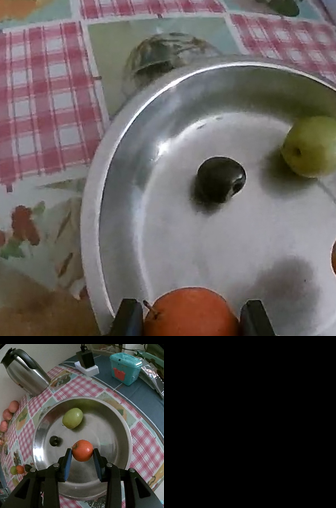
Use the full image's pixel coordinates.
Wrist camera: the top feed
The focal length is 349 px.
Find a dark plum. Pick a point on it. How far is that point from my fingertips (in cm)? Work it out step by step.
Where the fingertips would meet: at (186, 306), depth ~ 13.1 cm
Dark plum: at (220, 179), depth ~ 19.1 cm
Forward = object depth - fingertip depth = 19.1 - 13.1 = 6.0 cm
Right of the fingertips ~ 1.8 cm
Down from the fingertips ~ -5.5 cm
Total distance = sqrt(forward**2 + right**2 + down**2) = sqrt(6.0**2 + 1.8**2 + (-5.5)**2) = 8.3 cm
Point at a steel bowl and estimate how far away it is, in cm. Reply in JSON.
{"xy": [125, 158], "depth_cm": 17.3}
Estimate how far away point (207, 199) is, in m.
0.20
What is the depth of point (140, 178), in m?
0.19
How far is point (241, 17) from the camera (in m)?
0.27
